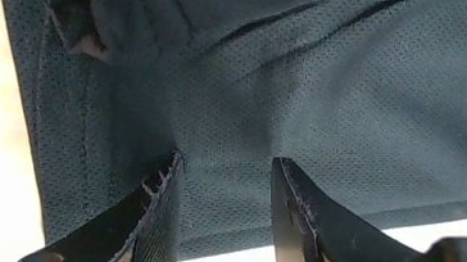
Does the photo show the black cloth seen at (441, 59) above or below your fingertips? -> Above.
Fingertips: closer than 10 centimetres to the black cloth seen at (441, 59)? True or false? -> True.
